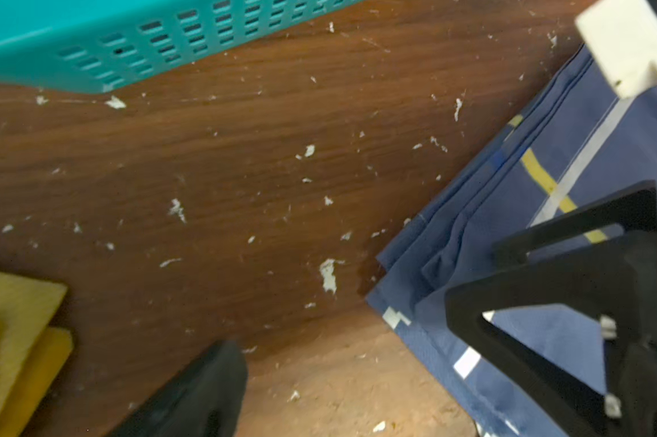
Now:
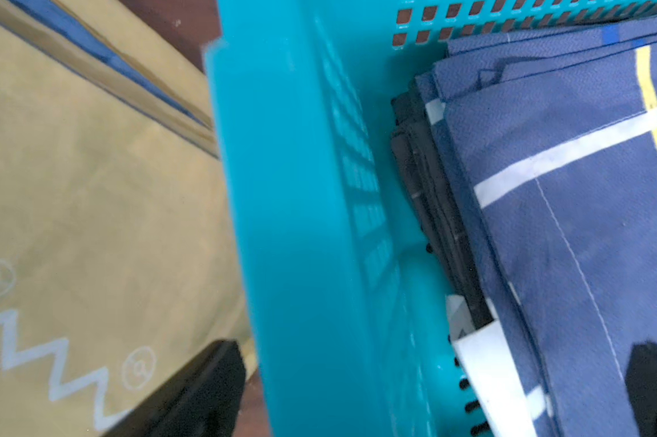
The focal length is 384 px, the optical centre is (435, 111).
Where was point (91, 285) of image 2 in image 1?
out of view
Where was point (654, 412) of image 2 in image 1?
on the gripper
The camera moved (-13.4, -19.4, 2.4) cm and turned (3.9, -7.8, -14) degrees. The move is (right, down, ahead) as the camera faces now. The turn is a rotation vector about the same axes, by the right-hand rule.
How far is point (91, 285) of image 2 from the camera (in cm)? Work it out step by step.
Match in image 1: out of view, so can't triangulate
Estimated depth ~ 12.5 cm
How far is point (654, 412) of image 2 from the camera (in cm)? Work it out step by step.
Match in image 1: it moves with the camera, so can't triangulate
Estimated depth ~ 8.0 cm
